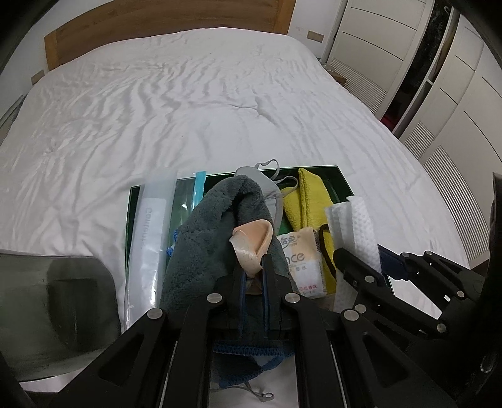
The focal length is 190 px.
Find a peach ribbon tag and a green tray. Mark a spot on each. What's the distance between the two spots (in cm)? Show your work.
Peach ribbon tag: at (251, 241), depth: about 12.2 cm
Green tray: at (337, 180), depth: about 27.7 cm
Gap in the image plane: about 15.0 cm
Depth gap = 27.7 - 12.2 = 15.5 cm
Straight-line distance = sqrt(gap in the image plane^2 + depth gap^2) = sqrt(15.0^2 + 15.5^2) = 21.6 cm
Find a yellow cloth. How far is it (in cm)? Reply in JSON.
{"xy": [309, 201], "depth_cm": 22.7}
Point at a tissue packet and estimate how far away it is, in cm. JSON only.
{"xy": [301, 263], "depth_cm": 17.8}
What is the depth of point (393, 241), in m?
0.25
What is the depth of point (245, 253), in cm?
11.1
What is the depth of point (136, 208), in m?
0.18
